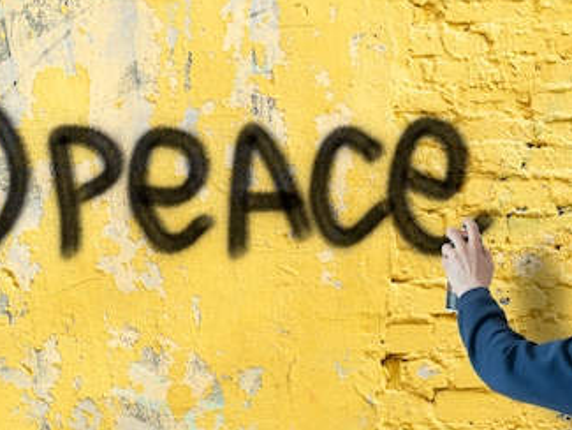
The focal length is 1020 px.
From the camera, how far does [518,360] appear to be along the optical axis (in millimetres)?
2227

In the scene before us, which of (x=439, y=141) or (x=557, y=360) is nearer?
(x=557, y=360)

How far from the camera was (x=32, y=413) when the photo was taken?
339cm

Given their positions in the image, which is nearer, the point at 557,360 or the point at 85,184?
the point at 557,360

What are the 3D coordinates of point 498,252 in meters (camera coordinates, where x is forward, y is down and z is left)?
(3.35, 0.12, -0.70)

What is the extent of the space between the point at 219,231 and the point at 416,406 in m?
0.88

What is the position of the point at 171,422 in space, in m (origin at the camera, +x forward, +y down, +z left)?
(3.41, 0.68, 0.38)

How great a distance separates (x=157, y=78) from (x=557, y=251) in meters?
1.42

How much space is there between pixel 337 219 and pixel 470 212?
1.44 ft

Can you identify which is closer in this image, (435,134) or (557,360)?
(557,360)

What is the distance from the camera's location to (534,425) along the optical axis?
135 inches

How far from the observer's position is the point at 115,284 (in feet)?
11.0

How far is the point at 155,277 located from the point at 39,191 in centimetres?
46

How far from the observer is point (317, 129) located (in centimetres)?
330

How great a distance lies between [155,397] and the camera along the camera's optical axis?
3398 mm

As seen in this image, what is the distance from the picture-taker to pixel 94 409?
340 centimetres

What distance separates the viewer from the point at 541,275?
336 cm

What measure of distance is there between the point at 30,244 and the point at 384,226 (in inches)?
45.0

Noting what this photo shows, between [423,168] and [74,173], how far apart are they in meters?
1.12

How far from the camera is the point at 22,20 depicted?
3256mm

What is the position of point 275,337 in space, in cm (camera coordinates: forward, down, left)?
(338, 40, 3)
